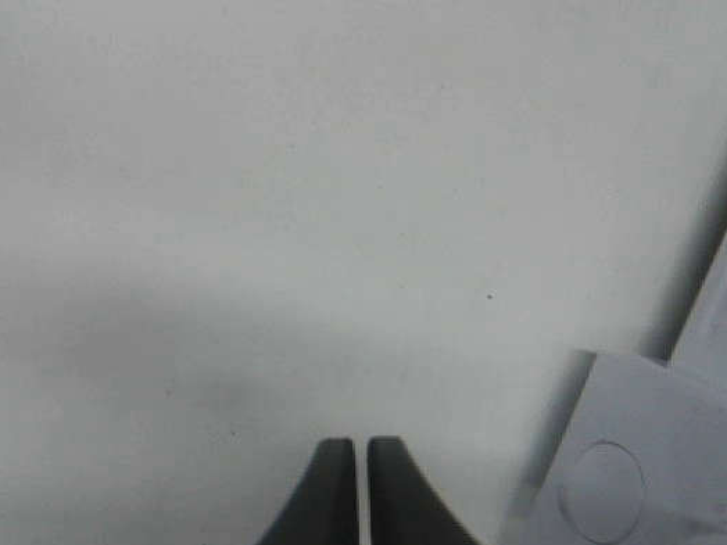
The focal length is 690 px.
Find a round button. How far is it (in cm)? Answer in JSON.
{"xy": [609, 486], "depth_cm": 23.3}
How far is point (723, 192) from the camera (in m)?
0.277
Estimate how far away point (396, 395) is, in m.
0.256
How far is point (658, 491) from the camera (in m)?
0.217
